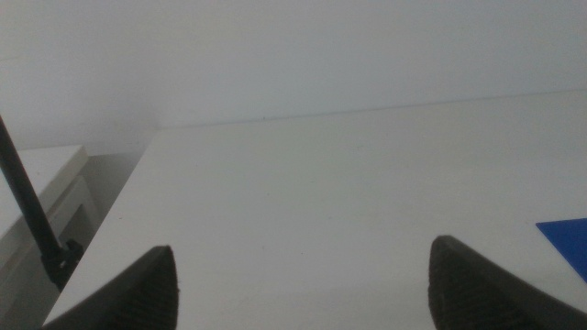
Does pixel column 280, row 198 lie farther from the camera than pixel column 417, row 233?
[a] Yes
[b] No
a
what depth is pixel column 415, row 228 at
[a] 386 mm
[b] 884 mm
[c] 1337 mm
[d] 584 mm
a
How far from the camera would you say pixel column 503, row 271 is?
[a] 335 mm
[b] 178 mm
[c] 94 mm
c
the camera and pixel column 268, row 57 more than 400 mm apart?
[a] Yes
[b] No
a
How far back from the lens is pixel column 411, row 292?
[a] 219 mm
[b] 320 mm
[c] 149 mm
b
